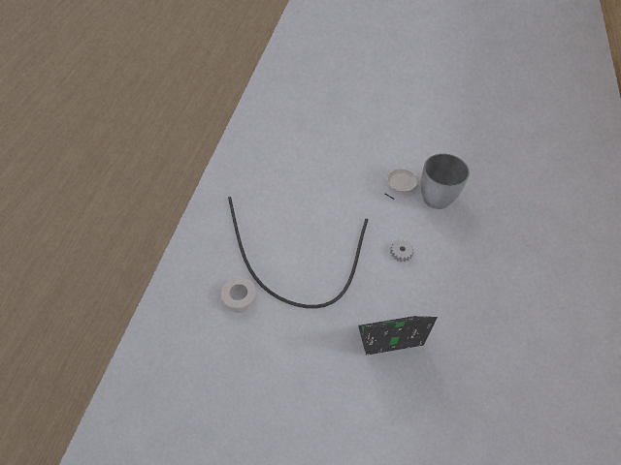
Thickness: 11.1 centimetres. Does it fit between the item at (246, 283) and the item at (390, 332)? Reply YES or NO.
YES
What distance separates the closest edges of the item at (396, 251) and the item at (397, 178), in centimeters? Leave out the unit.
12.4
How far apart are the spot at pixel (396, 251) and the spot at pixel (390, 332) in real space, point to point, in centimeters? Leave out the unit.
20.4
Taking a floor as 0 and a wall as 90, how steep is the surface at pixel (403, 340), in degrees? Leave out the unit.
90
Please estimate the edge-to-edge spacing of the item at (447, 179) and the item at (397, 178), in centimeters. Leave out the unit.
1.5
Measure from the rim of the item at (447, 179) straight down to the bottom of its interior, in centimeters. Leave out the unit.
8.0
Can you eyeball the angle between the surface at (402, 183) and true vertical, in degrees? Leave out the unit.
89
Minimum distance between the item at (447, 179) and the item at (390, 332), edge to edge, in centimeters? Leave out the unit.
23.8
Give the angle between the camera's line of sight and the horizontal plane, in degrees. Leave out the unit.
54
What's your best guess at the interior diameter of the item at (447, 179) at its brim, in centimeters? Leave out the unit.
8.0
